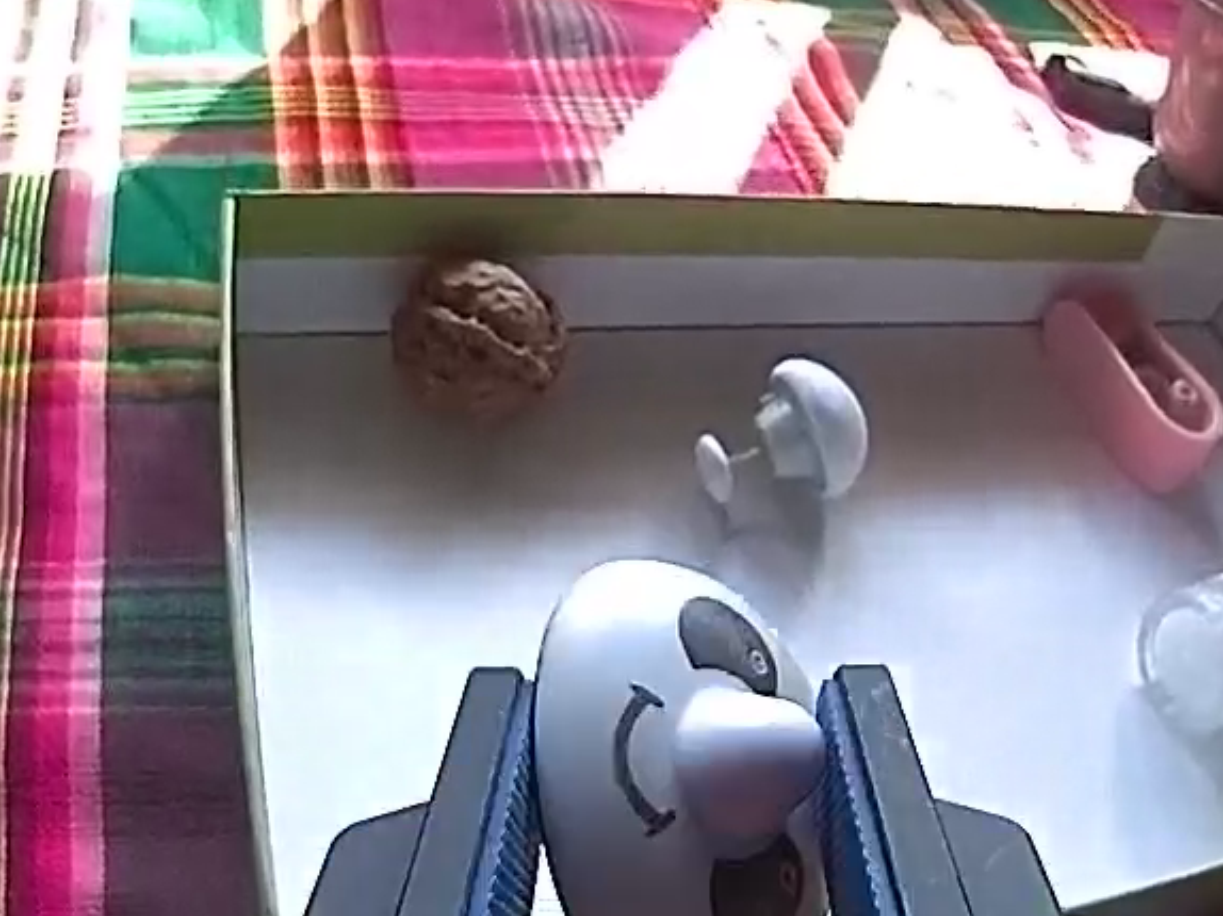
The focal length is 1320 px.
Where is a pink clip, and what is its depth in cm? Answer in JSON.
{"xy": [1136, 386], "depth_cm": 26.6}
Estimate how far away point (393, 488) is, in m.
0.23
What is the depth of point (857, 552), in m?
0.24
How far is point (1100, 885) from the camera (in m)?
0.20
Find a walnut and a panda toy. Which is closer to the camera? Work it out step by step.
Walnut: pixel (480, 337), depth: about 22.2 cm
Panda toy: pixel (667, 823), depth: about 10.8 cm
Comparison: 10.8 < 22.2
Closer: panda toy
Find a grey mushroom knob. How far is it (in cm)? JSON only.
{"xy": [795, 444], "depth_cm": 23.4}
